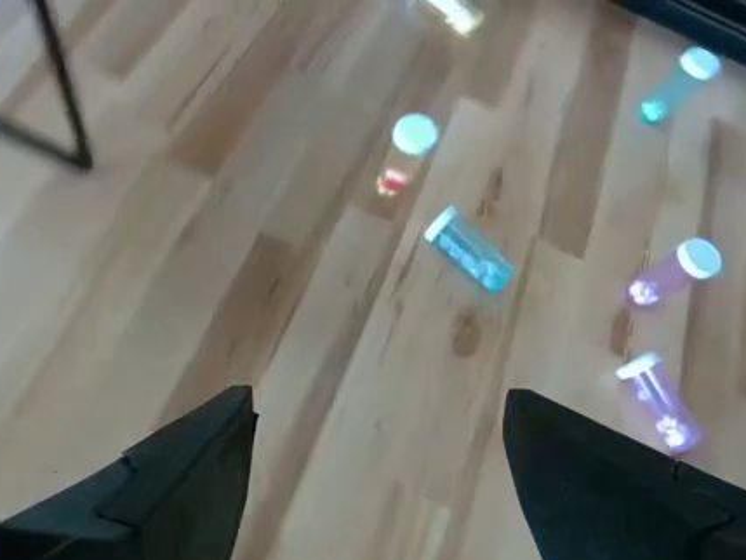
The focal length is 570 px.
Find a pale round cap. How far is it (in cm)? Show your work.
Pixel: (414, 129)
Edge pixels: (392, 134), (437, 134)
Apparent size = 437 - 392 = 45 px
Physical size ~ 2.9 cm
Depth = focal length * physical size / apparent size = 570 * 2.9 / 45 = 36.7 cm
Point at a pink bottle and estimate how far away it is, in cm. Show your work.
Pixel: (689, 266)
Edge pixels: (629, 291), (717, 250)
Apparent size = sqrt((717 - 629)**2 + (291 - 250)**2) = 97 px
Physical size ~ 6.3 cm
Depth = focal length * physical size / apparent size = 570 * 6.3 / 97 = 37.0 cm
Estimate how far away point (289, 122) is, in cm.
40.9
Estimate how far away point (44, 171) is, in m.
0.355
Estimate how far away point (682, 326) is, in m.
0.413
